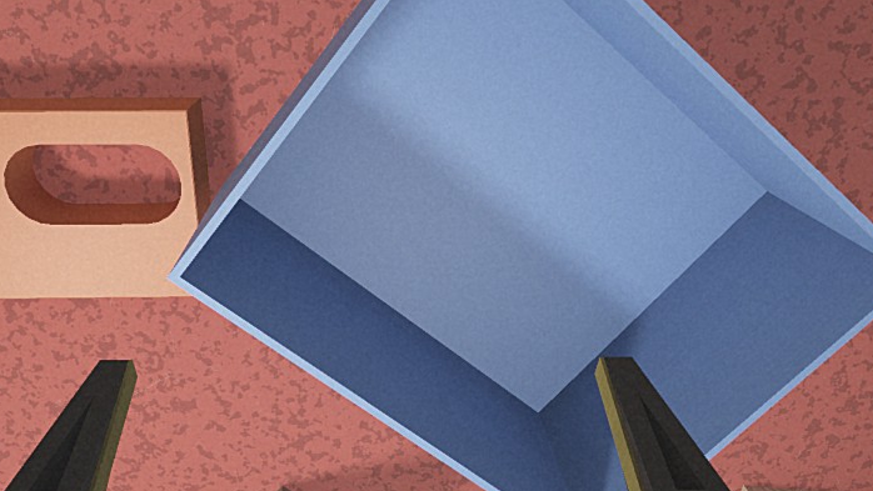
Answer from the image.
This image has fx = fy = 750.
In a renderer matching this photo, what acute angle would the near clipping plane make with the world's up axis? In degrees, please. 68
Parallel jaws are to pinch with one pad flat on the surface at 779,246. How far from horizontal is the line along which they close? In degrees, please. 0
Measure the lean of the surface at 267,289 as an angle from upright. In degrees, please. 0
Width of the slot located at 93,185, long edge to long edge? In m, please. 0.035
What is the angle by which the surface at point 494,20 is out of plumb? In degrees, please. 90
